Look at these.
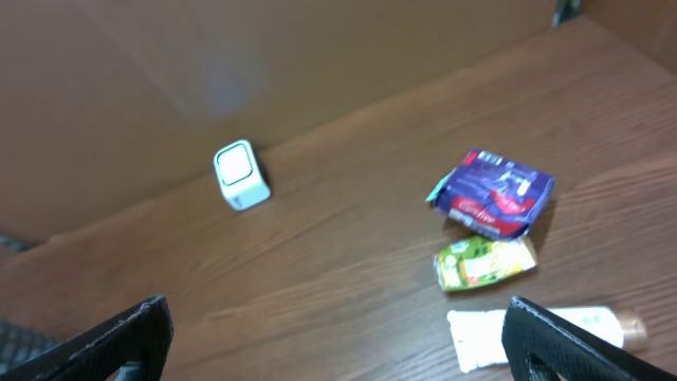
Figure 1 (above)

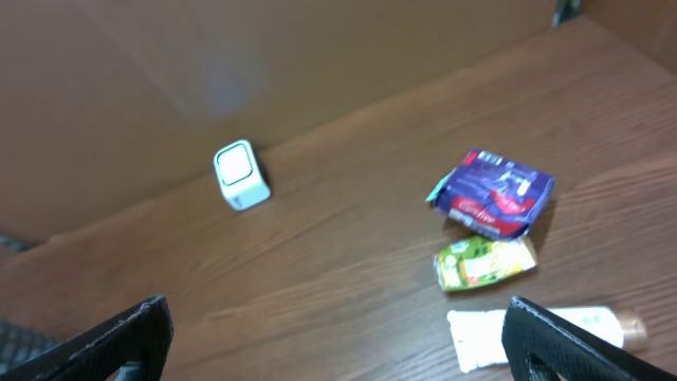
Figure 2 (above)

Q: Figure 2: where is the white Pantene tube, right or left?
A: right
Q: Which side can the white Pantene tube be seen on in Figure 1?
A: right
